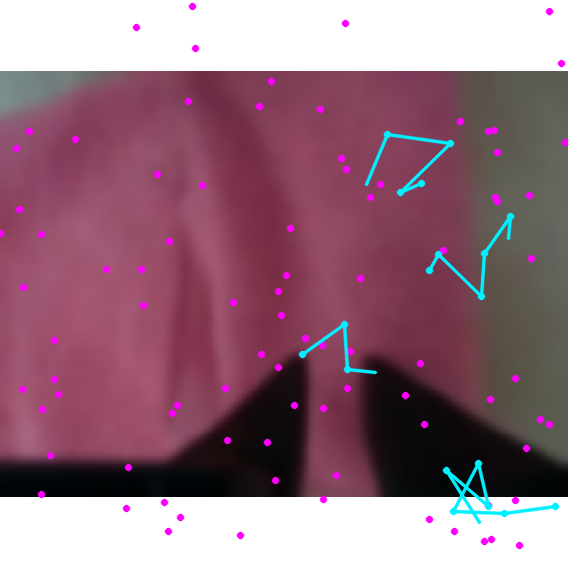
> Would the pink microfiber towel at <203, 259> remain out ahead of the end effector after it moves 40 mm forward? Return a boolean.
True
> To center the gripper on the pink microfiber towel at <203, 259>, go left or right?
Relative to the end effector, the pink microfiber towel at <203, 259> falls on the left.
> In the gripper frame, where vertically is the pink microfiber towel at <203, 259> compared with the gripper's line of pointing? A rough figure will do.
In the wrist camera image, the vertical offset of the pink microfiber towel at <203, 259> from the gripper's pointing line is 18 mm up.
